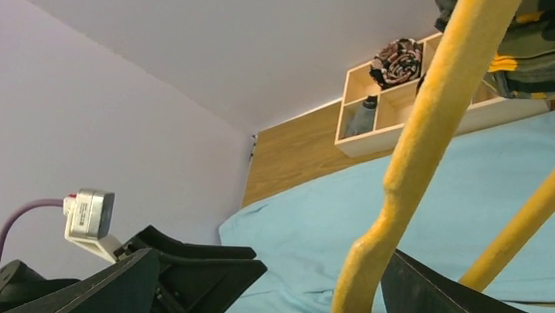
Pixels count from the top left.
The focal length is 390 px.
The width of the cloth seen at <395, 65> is 8.4 cm.
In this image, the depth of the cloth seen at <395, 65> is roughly 64.7 cm.
